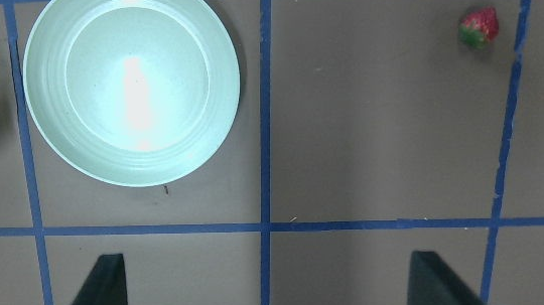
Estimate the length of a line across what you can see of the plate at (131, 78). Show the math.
Actual size ≈ 19.6 cm
Edge pixels: (23, 78), (239, 78)
Apparent size = 239 − 23 = 216 px
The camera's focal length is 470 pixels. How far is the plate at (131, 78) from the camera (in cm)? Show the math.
Distance from the camera = focal length × actual size / apparent size = 470 × 19.6 / 216 = 42.6 cm
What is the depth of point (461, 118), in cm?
46.0
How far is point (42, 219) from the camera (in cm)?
49.2
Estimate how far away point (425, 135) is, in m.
0.47
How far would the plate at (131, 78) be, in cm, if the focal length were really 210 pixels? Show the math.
Distance from the camera = focal length × actual size / apparent size = 210 × 19.6 / 216 = 19.1 cm
